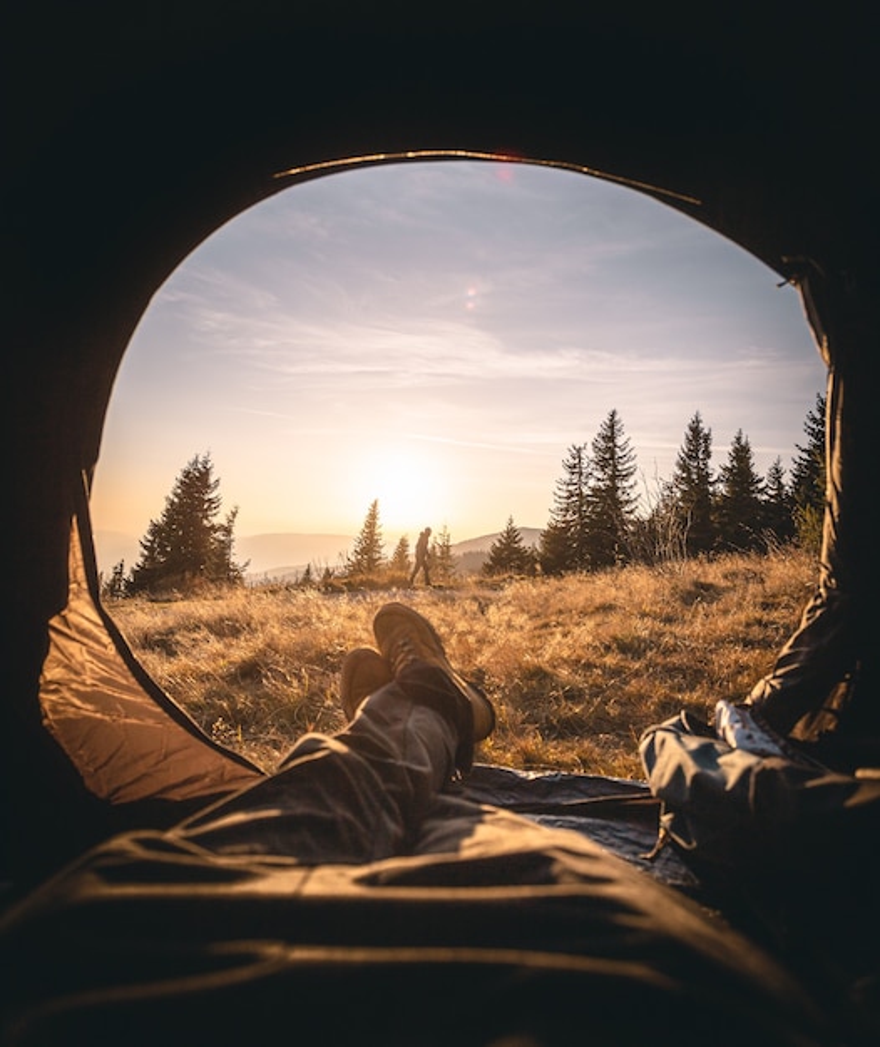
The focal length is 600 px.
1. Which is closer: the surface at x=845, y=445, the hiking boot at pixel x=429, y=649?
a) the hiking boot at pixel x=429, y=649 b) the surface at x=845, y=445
b)
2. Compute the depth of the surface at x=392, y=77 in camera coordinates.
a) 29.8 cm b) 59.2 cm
b)
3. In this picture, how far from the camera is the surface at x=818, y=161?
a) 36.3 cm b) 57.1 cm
b)
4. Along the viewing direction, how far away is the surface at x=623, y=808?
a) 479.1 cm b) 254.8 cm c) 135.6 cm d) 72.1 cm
d)
